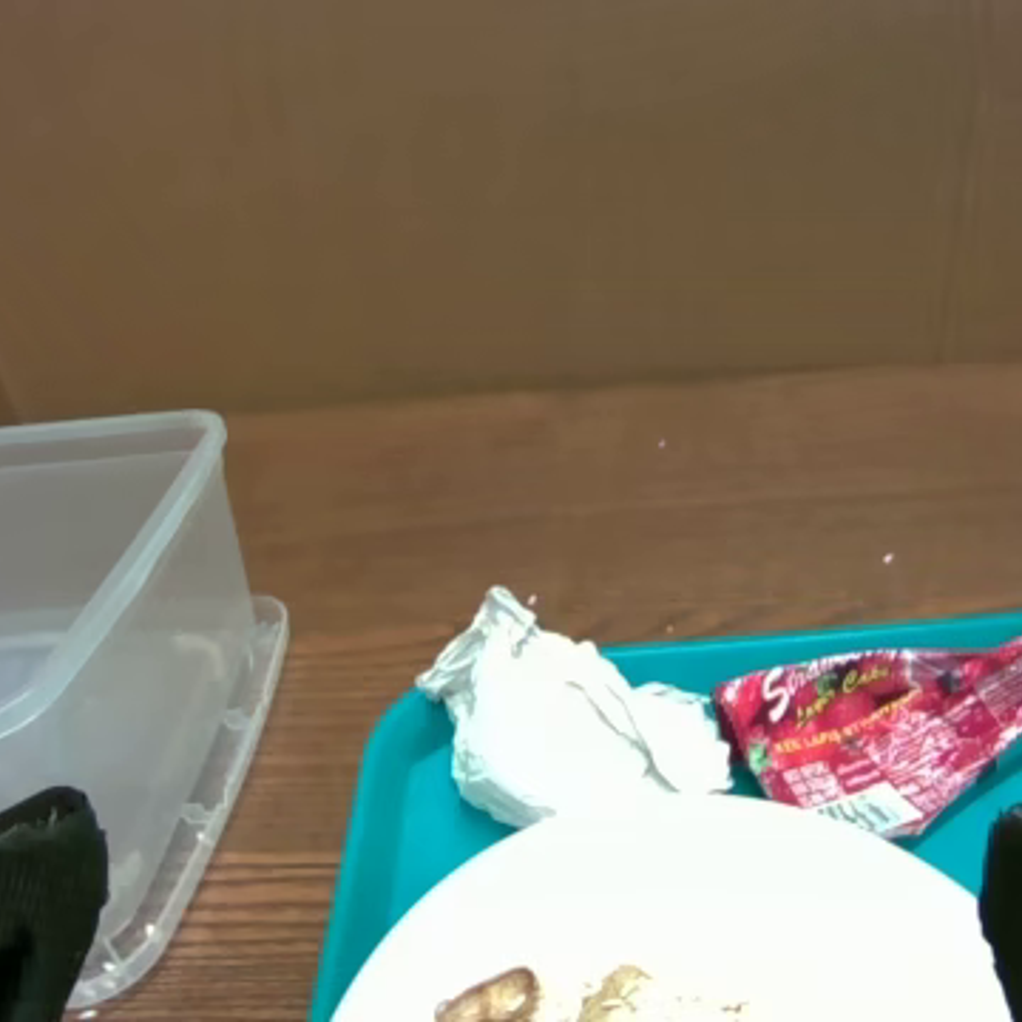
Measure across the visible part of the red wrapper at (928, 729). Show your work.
Real size ≈ 5.1 cm
Edges: (909, 650), (946, 805)
Apparent size = sqrt((946 - 909)^2 + (805 - 650)^2) = 159 px
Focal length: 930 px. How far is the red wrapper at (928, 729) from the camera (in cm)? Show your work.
Depth = focal length * real size / apparent size = 930 * 5.1 / 159 = 29.8 cm
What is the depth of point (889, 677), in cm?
31.1
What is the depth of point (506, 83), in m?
0.53
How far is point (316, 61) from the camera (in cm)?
52.9
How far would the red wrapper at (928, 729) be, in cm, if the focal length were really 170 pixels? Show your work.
Depth = focal length * real size / apparent size = 170 * 5.1 / 159 = 5.5 cm
